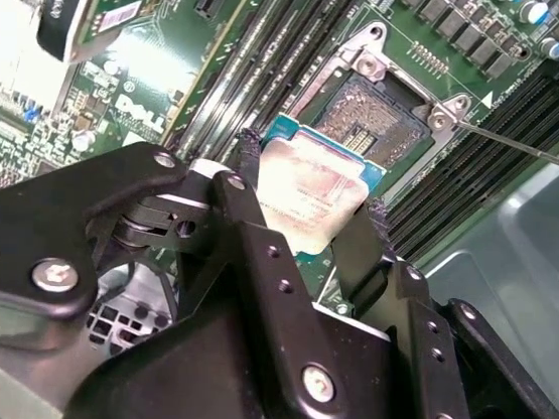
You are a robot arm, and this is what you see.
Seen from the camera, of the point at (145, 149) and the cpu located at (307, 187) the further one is the cpu located at (307, 187).
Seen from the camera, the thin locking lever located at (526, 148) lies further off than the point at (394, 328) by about 6.1 cm.
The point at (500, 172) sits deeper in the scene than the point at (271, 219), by 6.4 cm.
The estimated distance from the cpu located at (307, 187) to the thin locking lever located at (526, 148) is 8.9 cm.
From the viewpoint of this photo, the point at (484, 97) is 19.6 cm away.
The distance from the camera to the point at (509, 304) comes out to 19.4 cm.
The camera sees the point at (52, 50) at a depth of 12.4 cm.
